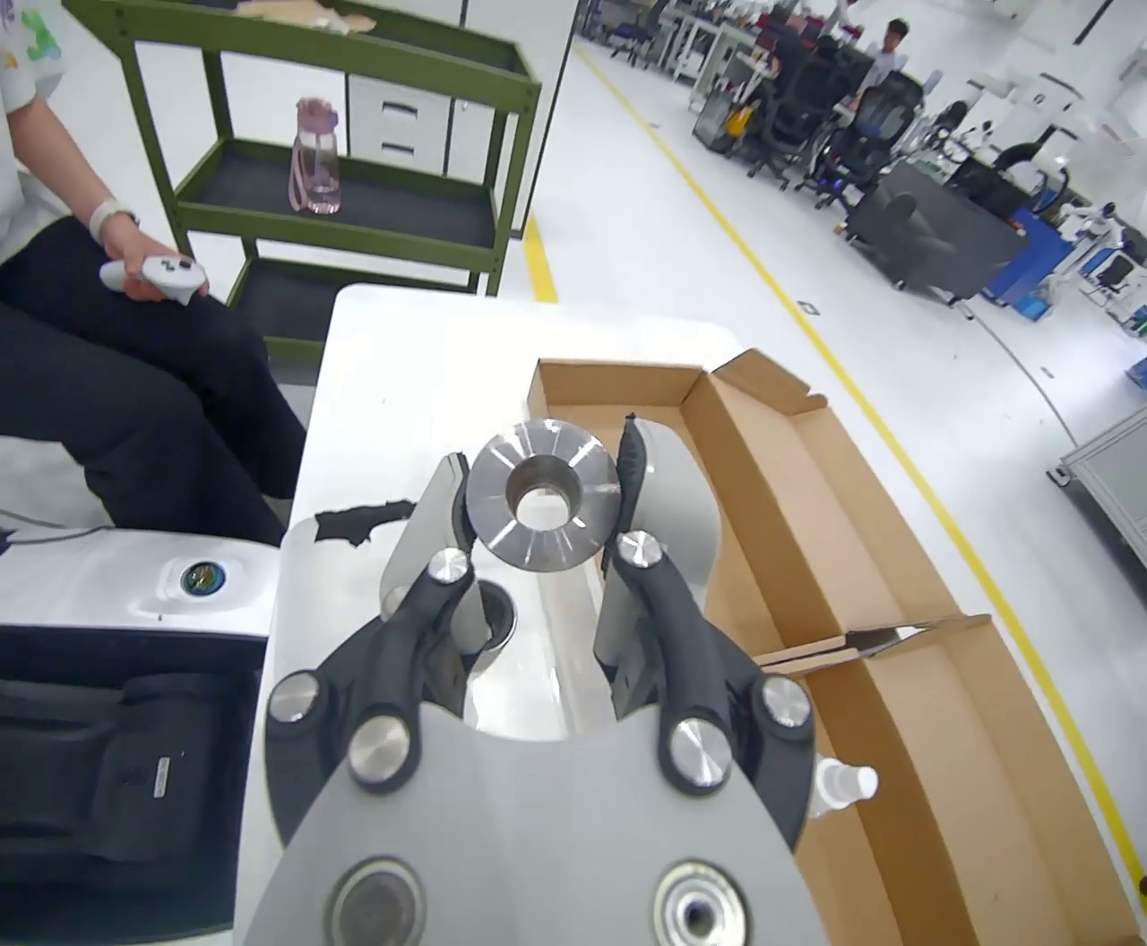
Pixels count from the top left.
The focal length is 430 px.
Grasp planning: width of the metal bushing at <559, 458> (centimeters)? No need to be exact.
It's about 4 cm across.

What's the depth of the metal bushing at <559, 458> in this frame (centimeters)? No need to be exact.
The metal bushing at <559, 458> sits about 11 cm away.

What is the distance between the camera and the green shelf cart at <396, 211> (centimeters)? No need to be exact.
I'd estimate 102 cm.

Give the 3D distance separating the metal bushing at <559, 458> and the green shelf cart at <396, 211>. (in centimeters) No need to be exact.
Estimated: 115 cm.

